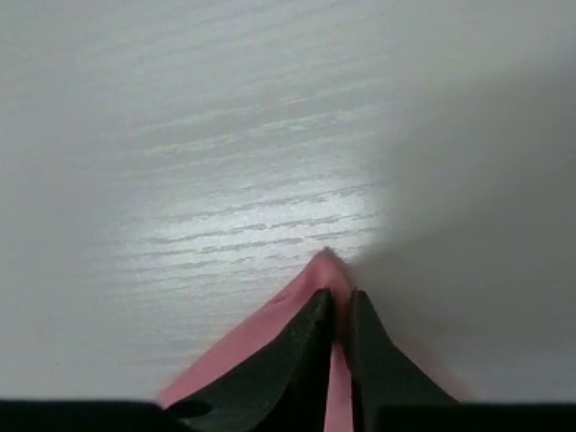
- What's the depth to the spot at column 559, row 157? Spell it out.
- Thirteen centimetres
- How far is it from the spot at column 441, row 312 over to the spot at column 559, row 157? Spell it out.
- Five centimetres
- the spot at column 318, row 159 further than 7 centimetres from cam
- Yes
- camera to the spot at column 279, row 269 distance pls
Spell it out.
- Fifteen centimetres
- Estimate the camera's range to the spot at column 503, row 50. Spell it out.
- Thirteen centimetres
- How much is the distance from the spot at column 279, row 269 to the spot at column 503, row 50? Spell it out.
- Eight centimetres
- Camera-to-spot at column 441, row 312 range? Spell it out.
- Fourteen centimetres
